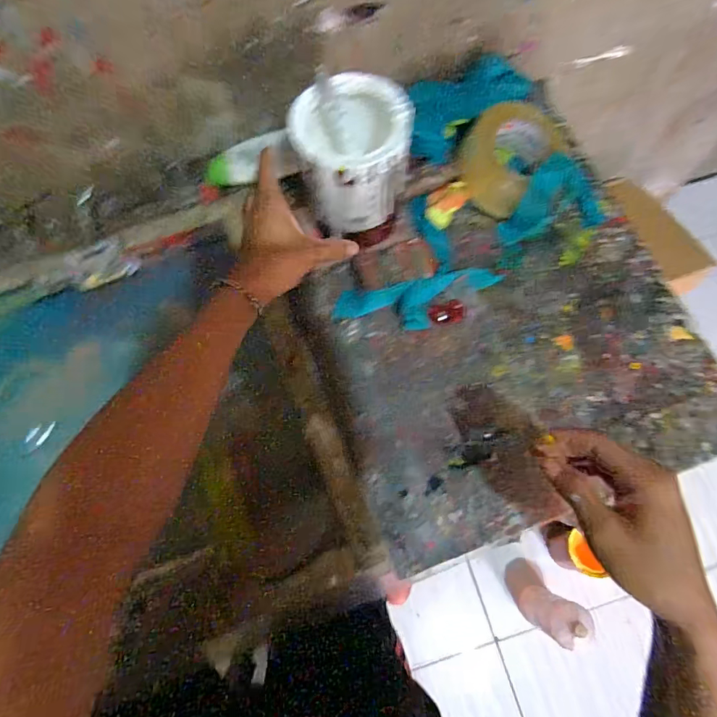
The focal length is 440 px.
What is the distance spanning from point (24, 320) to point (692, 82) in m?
1.062

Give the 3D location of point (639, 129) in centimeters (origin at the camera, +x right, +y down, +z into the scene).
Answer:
(51.6, -41.7, 81.6)

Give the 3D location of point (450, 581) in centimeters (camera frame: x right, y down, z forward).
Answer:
(21.7, 52.3, 100.7)

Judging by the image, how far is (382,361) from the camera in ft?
1.693

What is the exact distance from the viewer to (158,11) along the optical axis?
447 mm

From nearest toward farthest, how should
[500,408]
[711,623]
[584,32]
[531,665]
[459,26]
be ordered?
[711,623], [500,408], [459,26], [584,32], [531,665]

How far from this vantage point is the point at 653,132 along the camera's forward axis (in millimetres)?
841

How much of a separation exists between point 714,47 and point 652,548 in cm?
82.2

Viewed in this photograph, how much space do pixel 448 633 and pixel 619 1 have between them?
1.171 m

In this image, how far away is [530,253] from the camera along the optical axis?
54.4 centimetres

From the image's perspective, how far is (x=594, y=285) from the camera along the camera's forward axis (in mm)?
538

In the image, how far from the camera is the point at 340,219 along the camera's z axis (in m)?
0.481

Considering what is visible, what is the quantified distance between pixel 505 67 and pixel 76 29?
0.490 m

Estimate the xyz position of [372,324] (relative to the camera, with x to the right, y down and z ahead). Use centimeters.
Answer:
(1.8, -3.9, 52.9)

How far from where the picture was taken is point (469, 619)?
0.982 m

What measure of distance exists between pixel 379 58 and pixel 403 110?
179mm

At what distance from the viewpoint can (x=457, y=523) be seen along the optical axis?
0.453m

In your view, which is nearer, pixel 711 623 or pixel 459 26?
pixel 711 623

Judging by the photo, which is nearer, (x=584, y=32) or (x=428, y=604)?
(x=584, y=32)

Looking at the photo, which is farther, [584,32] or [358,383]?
[584,32]

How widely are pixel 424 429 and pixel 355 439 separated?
0.255 feet

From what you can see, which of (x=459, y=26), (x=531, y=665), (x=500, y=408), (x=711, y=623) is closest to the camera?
(x=711, y=623)

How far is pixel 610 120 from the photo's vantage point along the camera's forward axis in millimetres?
772
